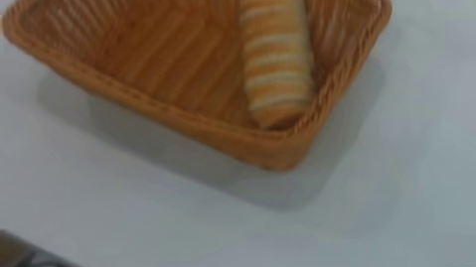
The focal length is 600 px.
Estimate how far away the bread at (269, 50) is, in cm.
53.8
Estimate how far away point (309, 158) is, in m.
0.543
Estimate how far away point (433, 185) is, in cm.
52.8
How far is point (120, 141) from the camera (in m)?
0.551
